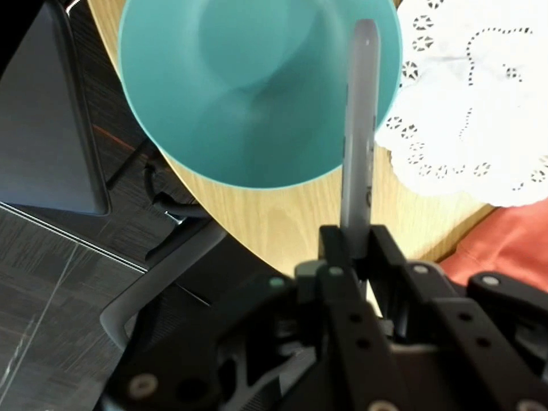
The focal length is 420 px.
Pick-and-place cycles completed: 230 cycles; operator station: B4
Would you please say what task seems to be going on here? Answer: The gripper seems to be moving a grey, marker-like object over or near a teal bowl.
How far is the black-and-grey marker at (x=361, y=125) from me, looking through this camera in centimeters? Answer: 14.8 centimeters
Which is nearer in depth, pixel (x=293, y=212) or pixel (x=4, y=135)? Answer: pixel (x=293, y=212)
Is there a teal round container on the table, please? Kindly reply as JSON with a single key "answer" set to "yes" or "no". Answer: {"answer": "yes"}
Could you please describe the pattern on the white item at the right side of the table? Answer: It has a lacy pattern of small cut-out holes.
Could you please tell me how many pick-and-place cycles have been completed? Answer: 230 cycles
